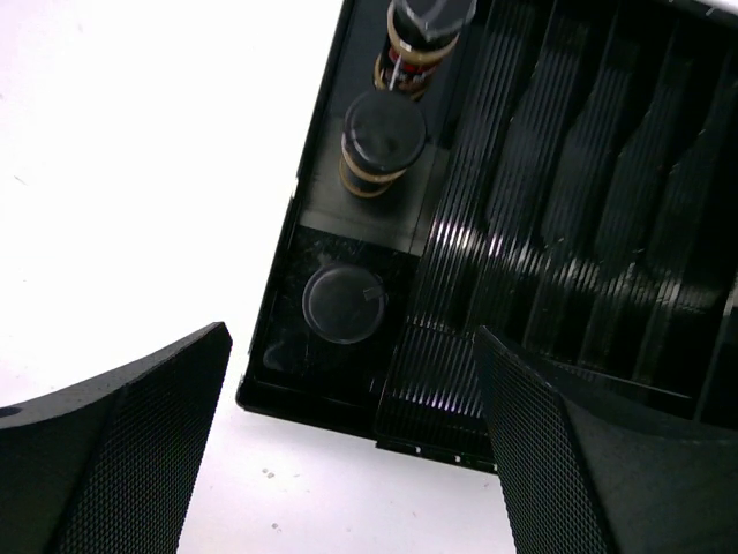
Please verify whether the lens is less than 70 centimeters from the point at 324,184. Yes
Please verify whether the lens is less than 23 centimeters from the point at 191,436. Yes
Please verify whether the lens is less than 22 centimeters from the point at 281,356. No
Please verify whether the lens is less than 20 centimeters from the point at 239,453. No
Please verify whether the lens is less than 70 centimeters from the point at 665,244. Yes
